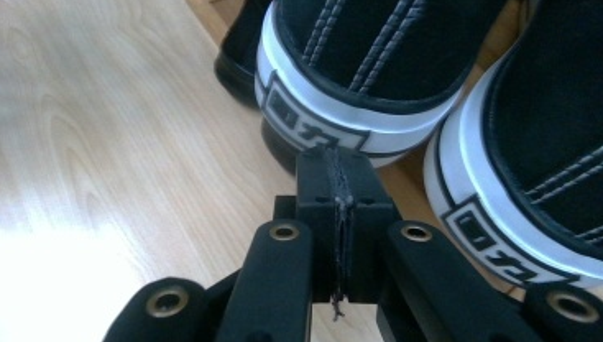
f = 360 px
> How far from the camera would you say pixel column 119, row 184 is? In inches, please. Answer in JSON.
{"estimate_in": 12.1}
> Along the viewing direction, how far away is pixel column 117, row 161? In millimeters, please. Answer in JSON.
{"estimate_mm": 315}
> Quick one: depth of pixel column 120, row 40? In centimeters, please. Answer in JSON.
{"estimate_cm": 37.4}
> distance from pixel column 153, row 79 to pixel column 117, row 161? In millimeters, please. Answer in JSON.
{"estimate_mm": 97}
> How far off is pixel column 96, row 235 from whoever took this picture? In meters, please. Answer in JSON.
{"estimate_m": 0.286}
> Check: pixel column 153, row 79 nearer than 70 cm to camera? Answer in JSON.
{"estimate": true}
